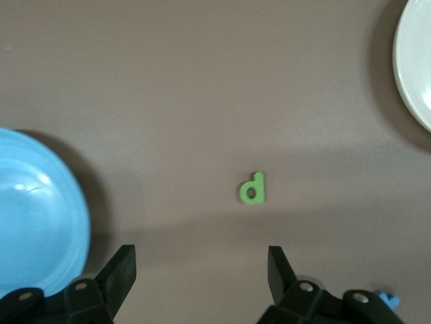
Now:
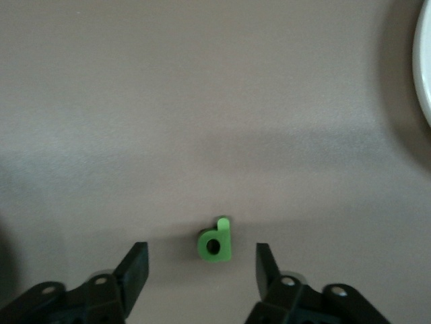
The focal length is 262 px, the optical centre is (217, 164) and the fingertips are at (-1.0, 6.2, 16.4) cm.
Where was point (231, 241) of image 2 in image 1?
[264, 189]
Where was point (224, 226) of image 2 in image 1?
[259, 177]
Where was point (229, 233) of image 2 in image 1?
[263, 183]
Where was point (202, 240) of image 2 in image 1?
[242, 188]
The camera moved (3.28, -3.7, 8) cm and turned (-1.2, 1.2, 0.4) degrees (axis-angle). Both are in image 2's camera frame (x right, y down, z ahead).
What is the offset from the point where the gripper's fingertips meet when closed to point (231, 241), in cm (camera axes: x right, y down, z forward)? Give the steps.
Same point in image 1: (264, 189)
Lens distortion: small
With the camera's turn undone = (264, 189) rotated by (1.2, -1.2, -0.4) degrees = (258, 183)
Parallax in y = 183 - 241 = -58 px
Pixels from centre = 183 - 164 = 19 px
Depth = (focal length * move down - pixels from centre * move ahead) / parallax = (262 * (-3.7) - 19 * 8) / (-58) = (-969.4 - 152) / (-58) = -1121.4 / (-58) = 19.3 cm
Right of the camera = (x - centre x) * depth / focal length = (231 - 217) * 19.3 / 262 = 1.0 cm
Down from the camera = (y - centre y) * depth / focal length = (241 - 164) * 19.3 / 262 = 5.7 cm
Offset = (right, down, depth) - fingertips = (1.0, 5.7, 19.3) - (-1.0, 6.2, 16.4) = (2.0, -0.5, 2.9) cm
Between the fingers? no
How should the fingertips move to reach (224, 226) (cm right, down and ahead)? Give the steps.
Same point in image 1: (259, 177)
Lens distortion: small
With the camera's turn undone = (259, 177) rotated by (1.2, -1.2, -0.4) degrees = (253, 171)
Parallax in y = 171 - 226 = -55 px
Pixels from centre = 171 - 164 = 7 px
Depth = (focal length * move down - pixels from centre * move ahead) / parallax = (262 * (-3.7) - 7 * 8) / (-55) = (-969.4 - 56) / (-55) = -1025.4 / (-55) = 18.6 cm
Right of the camera = (x - centre x) * depth / focal length = (224 - 217) * 18.6 / 262 = 0.5 cm
Down from the camera = (y - centre y) * depth / focal length = (226 - 164) * 18.6 / 262 = 4.4 cm
Offset = (right, down, depth) - fingertips = (0.5, 4.4, 18.6) - (-1.0, 6.2, 16.4) = (1.5, -1.8, 2.2) cm
Between the fingers? no
